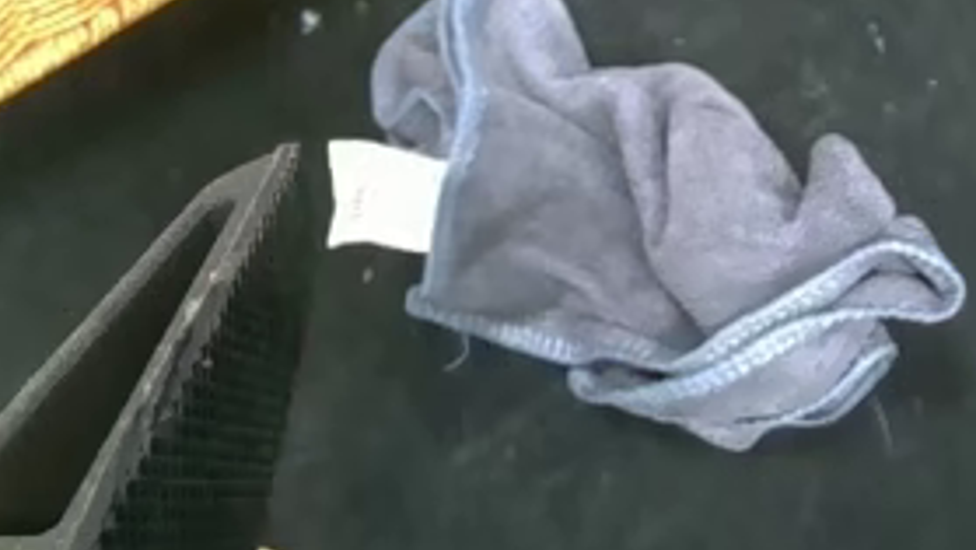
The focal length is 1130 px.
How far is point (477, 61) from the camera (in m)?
0.293
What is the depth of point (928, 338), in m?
0.328
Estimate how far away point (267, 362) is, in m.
0.106
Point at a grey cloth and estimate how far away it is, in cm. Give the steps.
Pixel: (645, 260)
Endpoints: (372, 89), (887, 366)
Size in pixels = √((887 − 372)² + (366 − 89)²) = 585 px
Physical size ≈ 15.5 cm
Depth = focal length × physical size ÷ size in pixels = 1130 × 15.5 ÷ 585 = 29.9 cm
